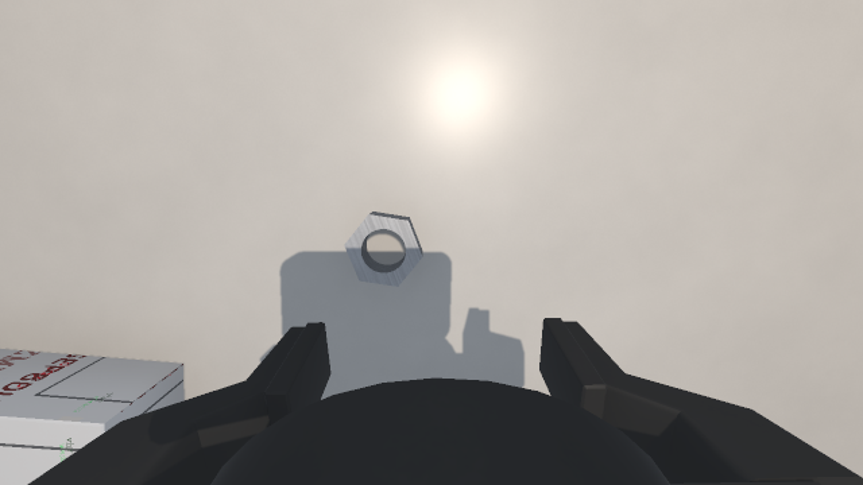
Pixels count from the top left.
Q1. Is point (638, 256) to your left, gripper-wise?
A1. no

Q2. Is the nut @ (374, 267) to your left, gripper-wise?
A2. yes

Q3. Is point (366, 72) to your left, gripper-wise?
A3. yes

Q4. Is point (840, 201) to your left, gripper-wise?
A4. no

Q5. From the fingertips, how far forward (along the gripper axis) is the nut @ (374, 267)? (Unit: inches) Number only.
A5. 3.1

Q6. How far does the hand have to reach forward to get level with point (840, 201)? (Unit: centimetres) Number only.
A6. 9.8

